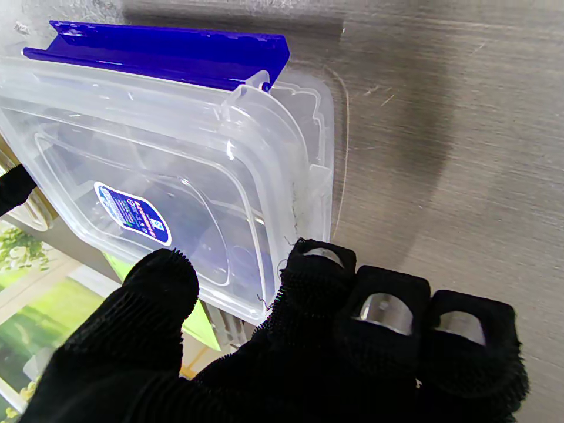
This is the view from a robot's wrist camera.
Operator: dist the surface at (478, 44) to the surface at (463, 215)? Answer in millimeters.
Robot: ~79 millimeters
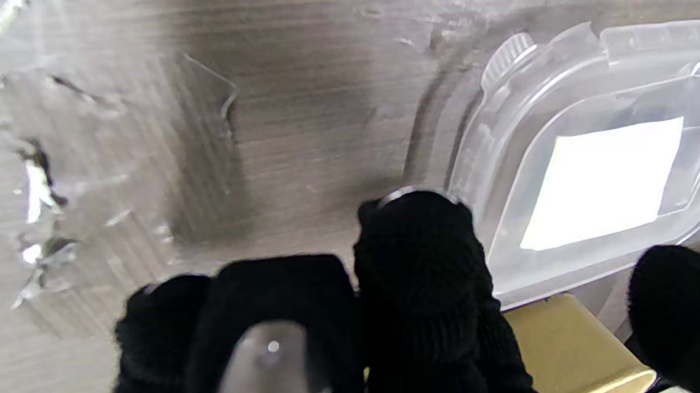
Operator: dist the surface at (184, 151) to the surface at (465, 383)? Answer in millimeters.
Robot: ~84 millimeters
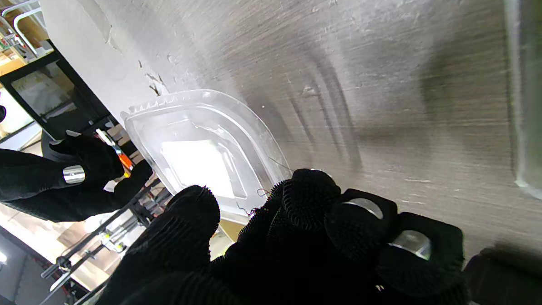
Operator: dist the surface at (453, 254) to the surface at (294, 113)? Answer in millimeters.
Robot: ~122 millimeters
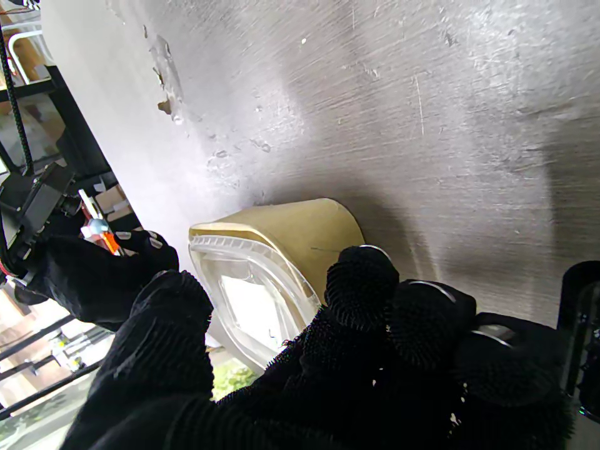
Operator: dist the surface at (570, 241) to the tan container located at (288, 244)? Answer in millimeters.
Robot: ~116 millimeters
